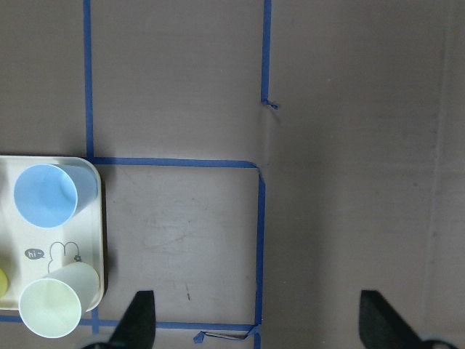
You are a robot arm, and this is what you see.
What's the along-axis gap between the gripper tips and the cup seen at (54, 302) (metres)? 0.291 metres
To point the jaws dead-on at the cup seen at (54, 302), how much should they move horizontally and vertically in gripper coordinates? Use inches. left 10.5 inches, then down 6.0 inches
